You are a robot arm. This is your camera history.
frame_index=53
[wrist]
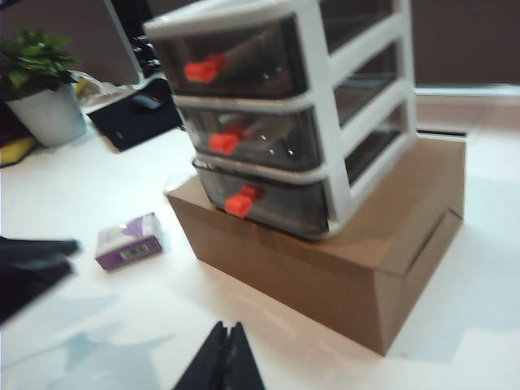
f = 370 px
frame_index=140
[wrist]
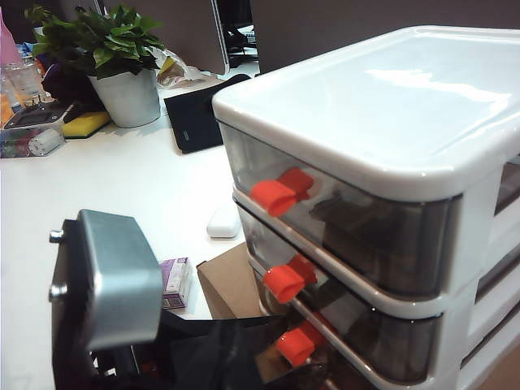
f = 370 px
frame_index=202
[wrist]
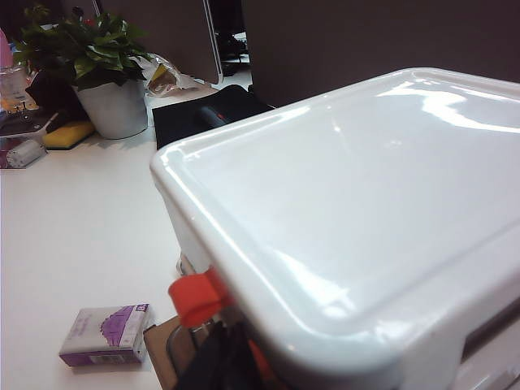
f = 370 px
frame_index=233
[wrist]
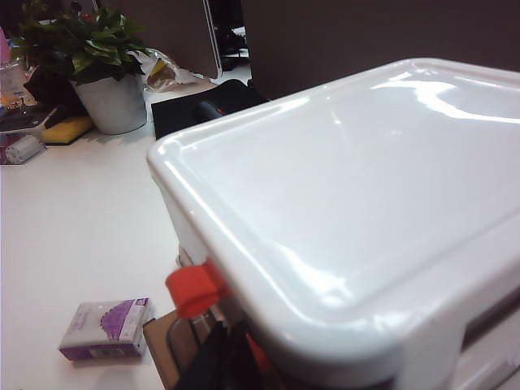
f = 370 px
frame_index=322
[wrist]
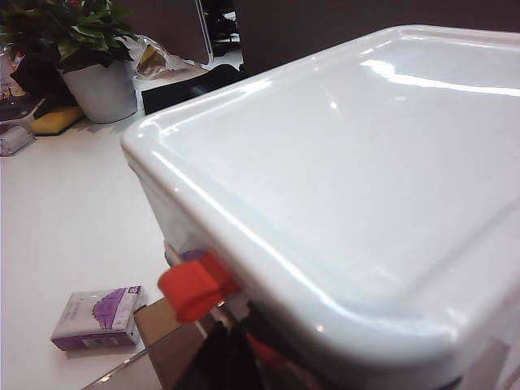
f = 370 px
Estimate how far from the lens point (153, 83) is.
1083 millimetres

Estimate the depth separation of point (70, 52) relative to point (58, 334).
369 millimetres

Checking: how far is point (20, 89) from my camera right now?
1029 millimetres

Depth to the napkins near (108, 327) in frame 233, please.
351 millimetres

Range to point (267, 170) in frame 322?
110 millimetres

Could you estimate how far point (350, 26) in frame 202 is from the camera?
600 millimetres

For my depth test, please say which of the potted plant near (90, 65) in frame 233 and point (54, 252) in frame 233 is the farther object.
The potted plant near (90, 65) in frame 233

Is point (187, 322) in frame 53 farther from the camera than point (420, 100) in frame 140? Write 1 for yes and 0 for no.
1

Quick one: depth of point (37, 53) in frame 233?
761 millimetres

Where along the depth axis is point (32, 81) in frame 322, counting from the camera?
936 millimetres

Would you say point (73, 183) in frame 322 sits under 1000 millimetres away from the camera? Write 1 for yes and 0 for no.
1

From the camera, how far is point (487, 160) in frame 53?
445 millimetres

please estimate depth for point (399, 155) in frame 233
127 millimetres

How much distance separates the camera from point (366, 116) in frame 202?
167 millimetres

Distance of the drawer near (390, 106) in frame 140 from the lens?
147 millimetres

